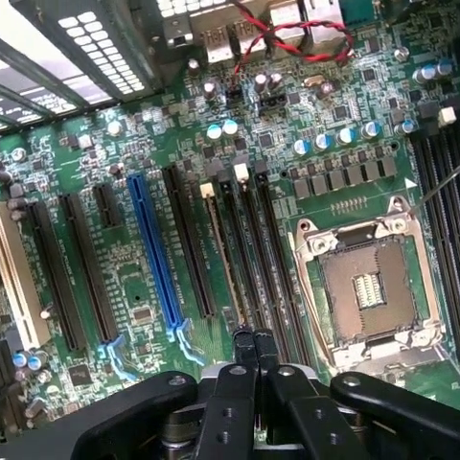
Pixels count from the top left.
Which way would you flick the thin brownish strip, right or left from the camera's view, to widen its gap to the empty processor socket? Left
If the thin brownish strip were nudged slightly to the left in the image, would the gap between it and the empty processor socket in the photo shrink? No
